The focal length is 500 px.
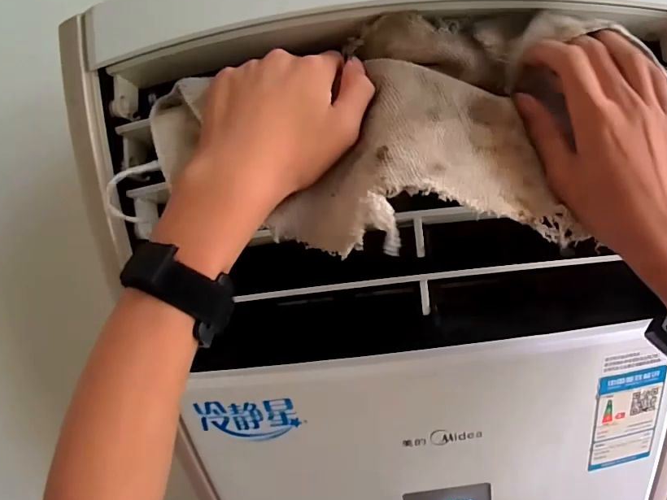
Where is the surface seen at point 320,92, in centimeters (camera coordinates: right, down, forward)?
(-1.0, -9.2, 28.4)

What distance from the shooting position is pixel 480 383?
34.8 centimetres

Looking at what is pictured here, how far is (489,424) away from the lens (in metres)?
0.360

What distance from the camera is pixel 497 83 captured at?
293 millimetres

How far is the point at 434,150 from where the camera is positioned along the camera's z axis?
0.269 metres

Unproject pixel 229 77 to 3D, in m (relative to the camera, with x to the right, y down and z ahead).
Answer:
(-0.067, -0.105, 0.290)

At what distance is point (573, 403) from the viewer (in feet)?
1.136

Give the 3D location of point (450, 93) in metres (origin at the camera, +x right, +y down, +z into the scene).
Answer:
(0.067, -0.095, 0.286)

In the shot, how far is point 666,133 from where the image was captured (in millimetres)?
243

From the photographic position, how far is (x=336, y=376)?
36.0cm

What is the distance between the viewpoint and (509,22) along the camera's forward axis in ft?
0.930

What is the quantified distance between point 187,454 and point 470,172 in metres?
0.334

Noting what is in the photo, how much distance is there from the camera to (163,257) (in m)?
0.224

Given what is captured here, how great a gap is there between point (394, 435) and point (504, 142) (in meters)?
0.235
